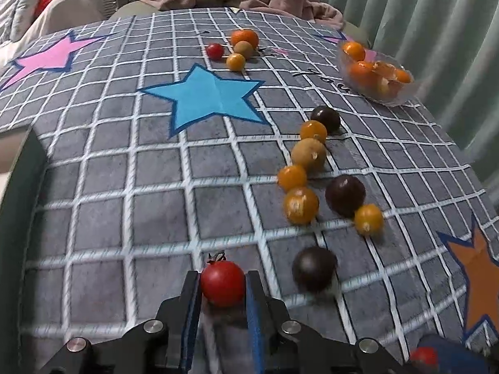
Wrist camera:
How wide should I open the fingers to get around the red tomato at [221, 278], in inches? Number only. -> 0.9
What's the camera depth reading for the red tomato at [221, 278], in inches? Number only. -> 4.3
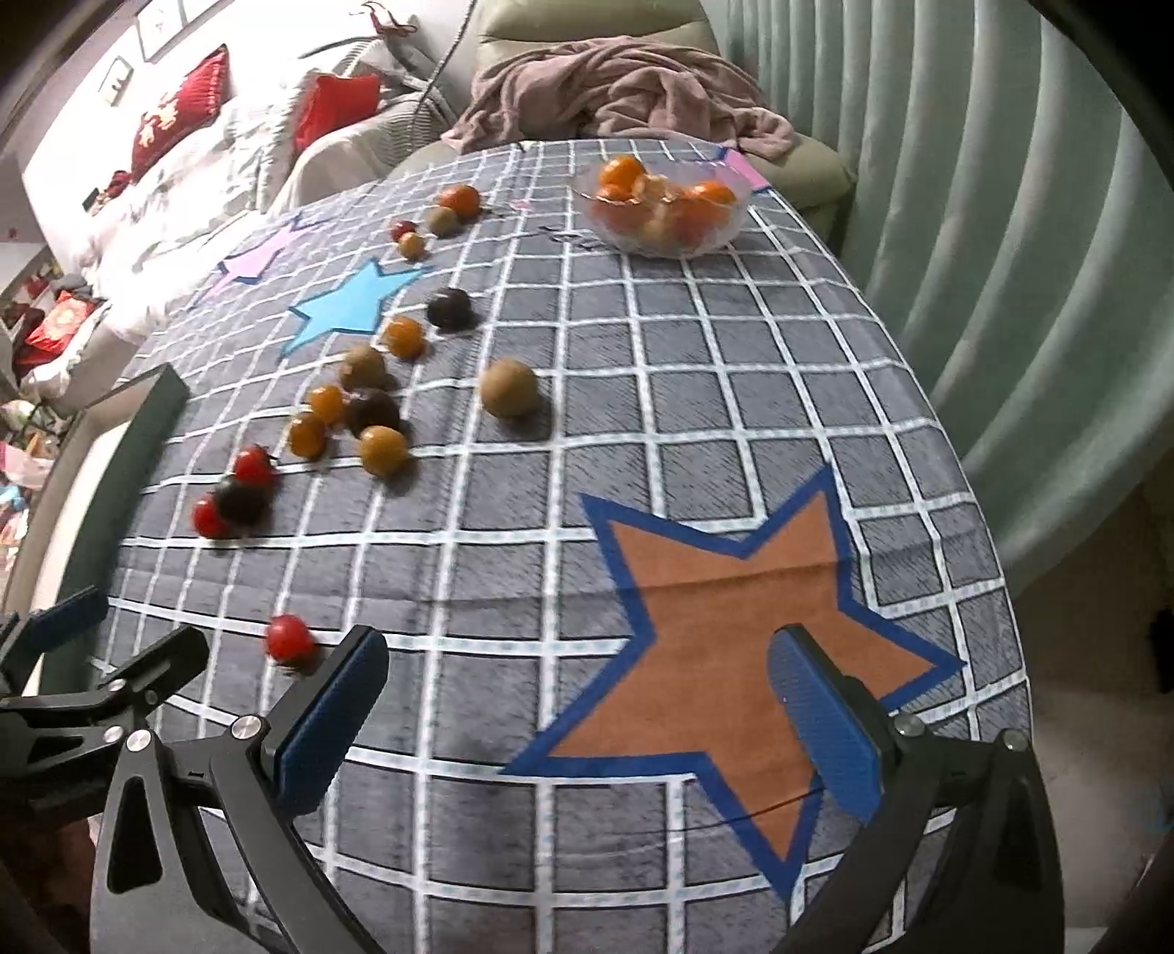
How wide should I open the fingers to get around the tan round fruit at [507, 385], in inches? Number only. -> 1.0
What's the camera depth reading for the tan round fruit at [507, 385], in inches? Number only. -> 7.1
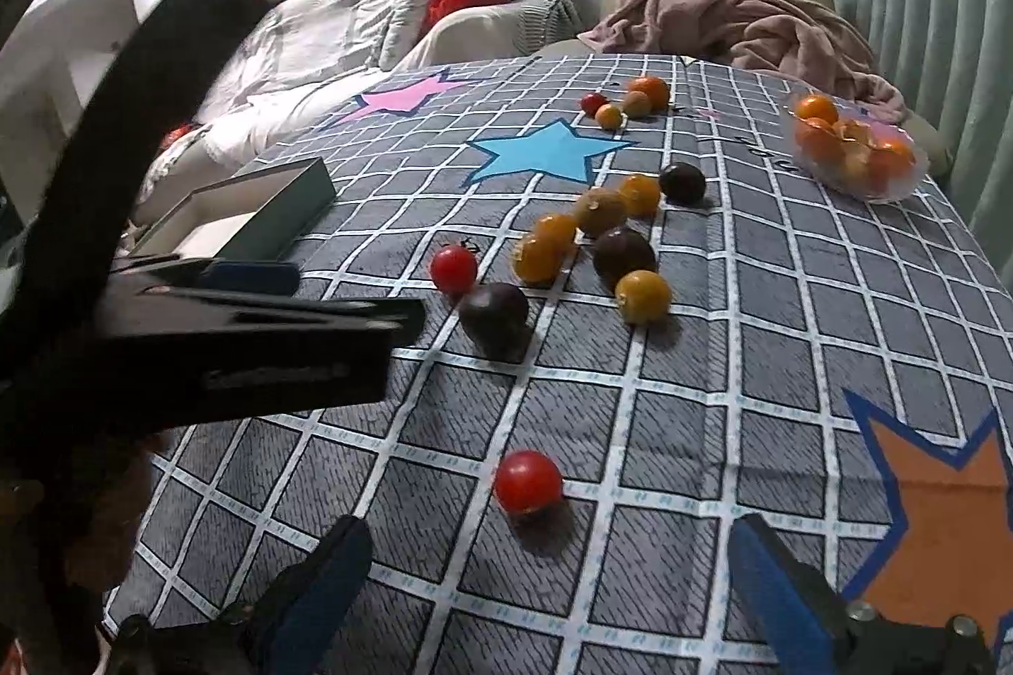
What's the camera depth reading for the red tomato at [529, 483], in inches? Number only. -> 4.7
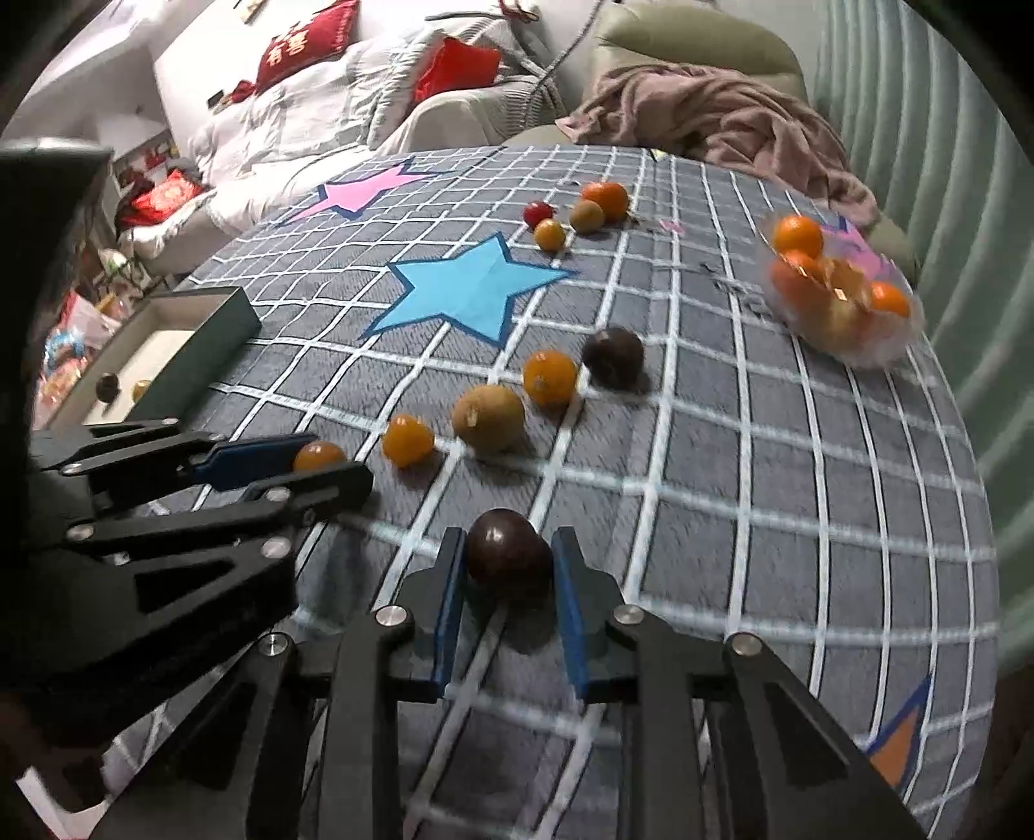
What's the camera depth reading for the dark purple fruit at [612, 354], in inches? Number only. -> 6.2
